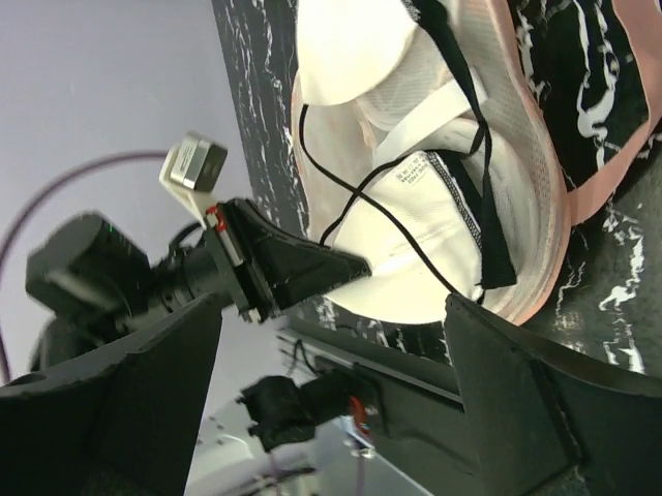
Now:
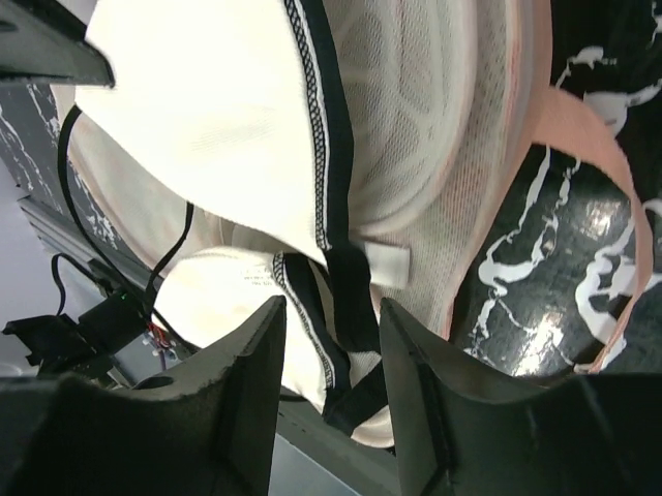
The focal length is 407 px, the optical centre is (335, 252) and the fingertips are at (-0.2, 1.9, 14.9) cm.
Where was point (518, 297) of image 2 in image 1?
[617, 127]
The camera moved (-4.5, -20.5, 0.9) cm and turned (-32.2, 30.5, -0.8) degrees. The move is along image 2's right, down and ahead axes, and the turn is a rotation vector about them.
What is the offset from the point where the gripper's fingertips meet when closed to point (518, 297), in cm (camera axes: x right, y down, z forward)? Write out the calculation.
In image 1: (617, 127)
Lens distortion: small
Without the rotation = (617, 127) rotated by (32.2, -30.5, 0.8) degrees = (412, -140)
Disparity in y = -140 − 297 = -437 px
Pixels from centre = -140 − 252 = -392 px
Depth = (focal length × move down − pixels from centre × move ahead) / disparity = (407 × (-20.5) − (-392) × 0.9) / (-437) = (-8343.5 − (-352.8)) / (-437) = -7990.7 / (-437) = 18.3 cm
Right of the camera = (x − centre x) × depth / focal length = (518 − 335) × 18.3 / 407 = 8.2 cm
Down from the camera = (y − centre y) × depth / focal length = (297 − 252) × 18.3 / 407 = 2.0 cm
Offset = (right, down, depth) − fingertips = (8.2, 2.0, 18.3) − (-0.2, 1.9, 14.9) = (8.4, 0.1, 3.4) cm
Would the fingertips close on that exact spot? no
